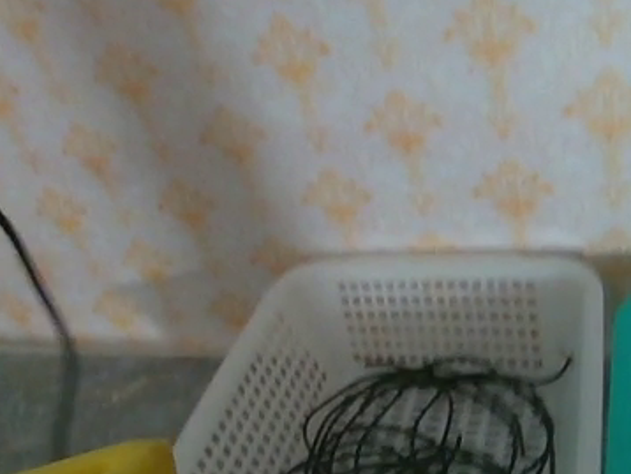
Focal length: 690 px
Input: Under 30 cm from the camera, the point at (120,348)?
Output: no
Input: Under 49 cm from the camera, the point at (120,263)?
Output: no
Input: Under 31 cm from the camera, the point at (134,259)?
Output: no
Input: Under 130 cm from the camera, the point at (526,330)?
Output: yes
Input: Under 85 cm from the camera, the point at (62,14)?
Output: yes
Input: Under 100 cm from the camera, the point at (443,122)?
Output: yes
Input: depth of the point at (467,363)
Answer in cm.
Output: about 55.9 cm
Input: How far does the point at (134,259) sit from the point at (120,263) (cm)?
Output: about 1.8 cm
